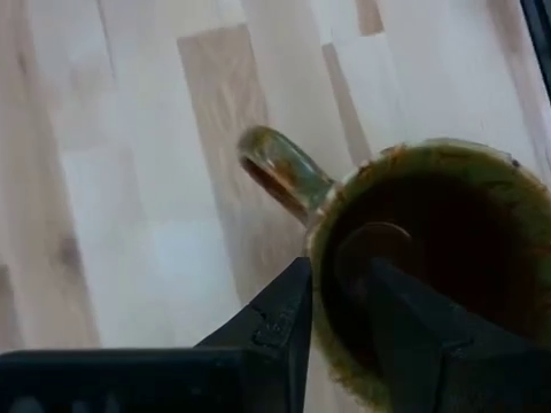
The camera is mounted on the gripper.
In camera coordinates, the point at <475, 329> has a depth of 6.1 cm.
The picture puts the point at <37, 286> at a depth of 23.8 cm.
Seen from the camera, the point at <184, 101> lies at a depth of 24.9 cm.
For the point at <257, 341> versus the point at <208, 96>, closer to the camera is the point at <257, 341>.
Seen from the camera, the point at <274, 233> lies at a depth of 24.3 cm.
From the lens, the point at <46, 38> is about 25.1 cm away.
